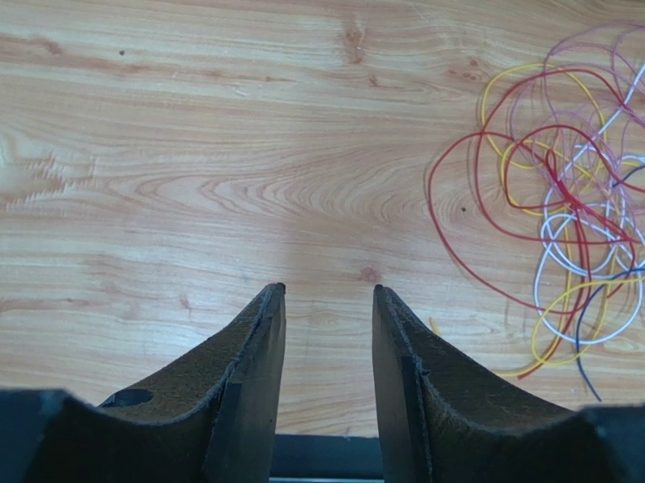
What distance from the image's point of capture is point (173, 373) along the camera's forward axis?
0.085 m

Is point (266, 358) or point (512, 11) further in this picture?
point (512, 11)

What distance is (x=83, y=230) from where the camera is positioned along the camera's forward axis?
362 mm

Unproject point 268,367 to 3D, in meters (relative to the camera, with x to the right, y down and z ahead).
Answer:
(-0.010, 0.024, 0.101)

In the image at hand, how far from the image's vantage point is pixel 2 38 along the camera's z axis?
14.08 inches

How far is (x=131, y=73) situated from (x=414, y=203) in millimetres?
221

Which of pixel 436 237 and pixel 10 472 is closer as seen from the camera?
pixel 10 472

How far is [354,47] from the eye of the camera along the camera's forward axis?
38.2cm

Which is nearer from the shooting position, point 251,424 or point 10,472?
point 10,472

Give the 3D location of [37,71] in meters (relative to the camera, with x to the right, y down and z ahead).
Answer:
(-0.195, -0.117, 0.360)

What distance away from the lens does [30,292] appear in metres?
0.358

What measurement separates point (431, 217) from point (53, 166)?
0.267 meters

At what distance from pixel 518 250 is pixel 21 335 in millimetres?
356

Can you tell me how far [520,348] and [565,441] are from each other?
15.26 inches

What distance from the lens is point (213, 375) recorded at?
8.4 cm

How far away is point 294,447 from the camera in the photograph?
379 mm

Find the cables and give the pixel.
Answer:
(634, 203)

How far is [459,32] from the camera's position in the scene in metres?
0.390
